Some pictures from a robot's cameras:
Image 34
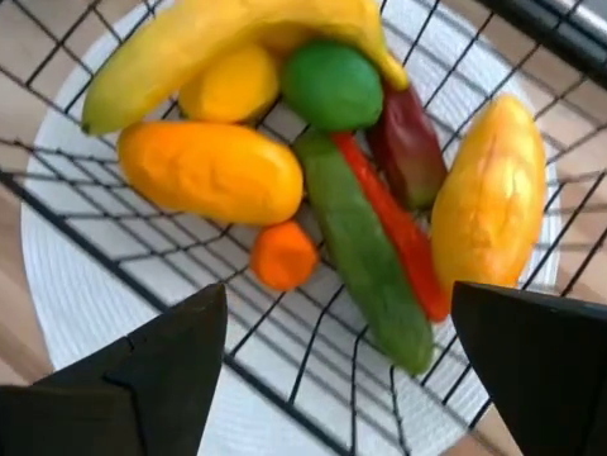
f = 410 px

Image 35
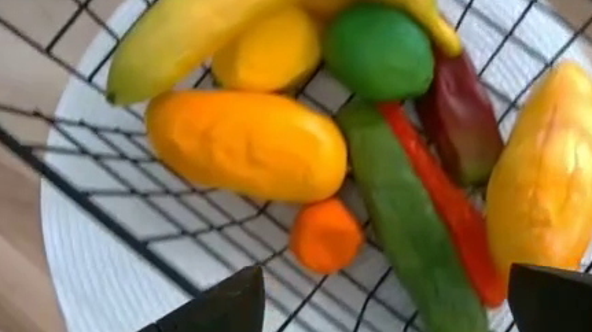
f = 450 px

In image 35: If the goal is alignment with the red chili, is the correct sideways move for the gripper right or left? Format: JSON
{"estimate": "right"}
